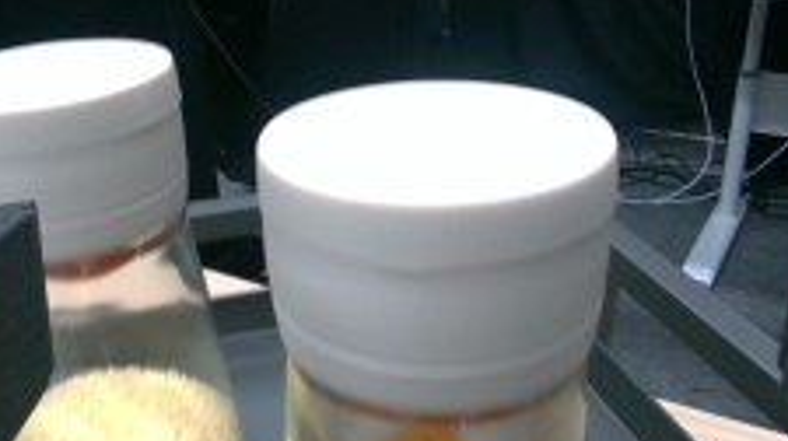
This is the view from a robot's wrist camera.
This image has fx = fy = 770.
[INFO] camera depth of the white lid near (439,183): 10.4 centimeters
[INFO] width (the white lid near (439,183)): 5.0 centimeters
